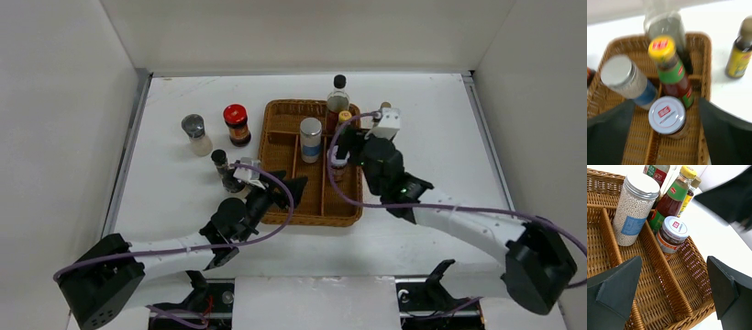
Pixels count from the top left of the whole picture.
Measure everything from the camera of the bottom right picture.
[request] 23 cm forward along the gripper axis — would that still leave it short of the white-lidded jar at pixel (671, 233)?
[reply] No
